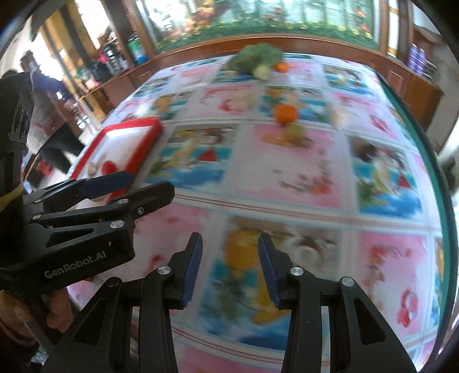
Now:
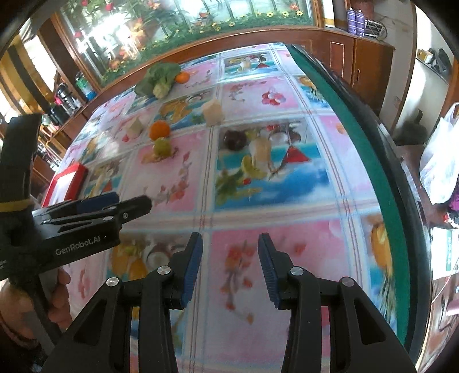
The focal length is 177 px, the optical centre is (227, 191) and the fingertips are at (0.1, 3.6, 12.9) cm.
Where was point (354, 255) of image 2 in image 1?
[430, 263]
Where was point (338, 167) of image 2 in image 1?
[425, 198]
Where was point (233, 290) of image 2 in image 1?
[373, 283]
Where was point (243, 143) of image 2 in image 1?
[370, 157]
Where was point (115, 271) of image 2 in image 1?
[231, 264]
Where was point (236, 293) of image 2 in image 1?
[374, 285]
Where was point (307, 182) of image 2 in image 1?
[411, 205]
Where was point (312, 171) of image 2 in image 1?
[413, 197]
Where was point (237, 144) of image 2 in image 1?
[367, 156]
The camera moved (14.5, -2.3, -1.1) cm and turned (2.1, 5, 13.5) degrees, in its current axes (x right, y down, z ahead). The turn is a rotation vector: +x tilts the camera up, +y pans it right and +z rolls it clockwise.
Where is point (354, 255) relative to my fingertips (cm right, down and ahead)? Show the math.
In image 1: (430, 263)
Lens distortion: too large to triangulate
Depth by eye ≈ 11.7 cm
Right of the camera ≈ 11.0 cm
Down from the camera ≈ 5.5 cm
Offset = (right, down, depth) - fingertips = (11.0, 5.5, 11.7) - (0.1, 3.6, 12.9) = (10.9, 1.9, -1.2) cm
Would closing now pinch that exact spot? no
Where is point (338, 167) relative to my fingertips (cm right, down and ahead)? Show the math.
In image 1: (425, 198)
Lens distortion: too large to triangulate
Depth by eye ≈ 16.3 cm
Right of the camera ≈ 12.0 cm
Down from the camera ≈ -2.6 cm
Offset = (right, down, depth) - fingertips = (12.0, -2.6, 16.3) - (0.1, 3.6, 12.9) = (11.9, -6.2, 3.4) cm
Would closing now pinch that exact spot? no
